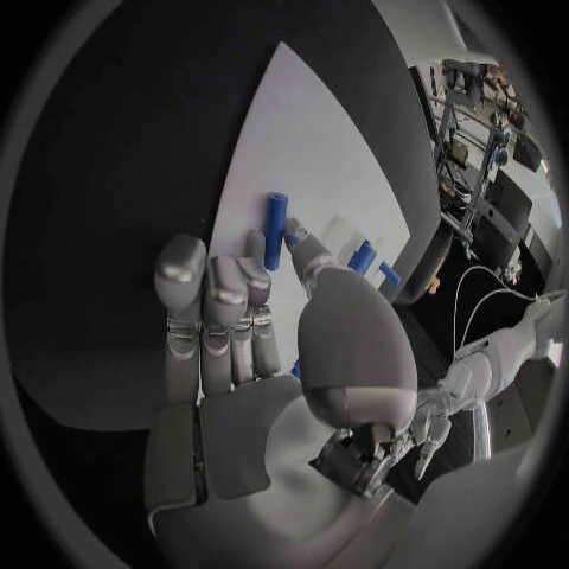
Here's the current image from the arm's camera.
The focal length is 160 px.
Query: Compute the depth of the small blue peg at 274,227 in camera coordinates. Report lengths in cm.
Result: Roughly 10.7 cm from the viewpoint.
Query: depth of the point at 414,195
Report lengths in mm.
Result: I'd say 210 mm.
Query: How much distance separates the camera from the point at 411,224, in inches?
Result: About 10.5 in from the camera.
